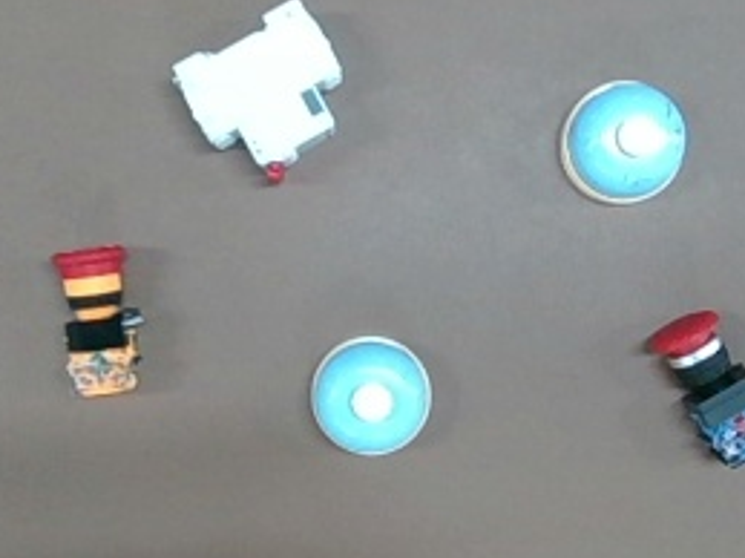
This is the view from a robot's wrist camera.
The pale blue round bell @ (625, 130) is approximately 0.063 m in width.
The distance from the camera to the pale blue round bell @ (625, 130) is 0.569 m.
